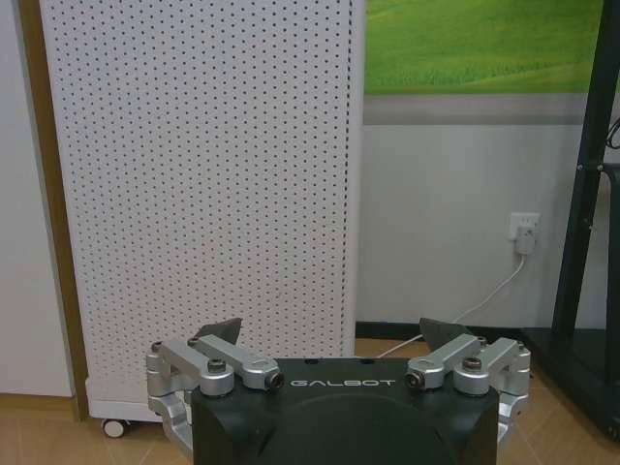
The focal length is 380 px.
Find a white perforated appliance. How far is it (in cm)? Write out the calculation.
Location: (202, 184)
Endpoints: (67, 208), (356, 208)
Size in pixels = 356 - 67 = 289 px
True size ≈ 53.9 cm
Distance from the camera = focal length * true size / size in pixels = 380 * 53.9 / 289 = 70.9 cm
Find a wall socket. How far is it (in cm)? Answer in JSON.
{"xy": [523, 232], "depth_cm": 112.5}
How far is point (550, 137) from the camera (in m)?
1.09
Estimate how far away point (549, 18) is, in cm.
102.2
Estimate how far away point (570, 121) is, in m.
1.07
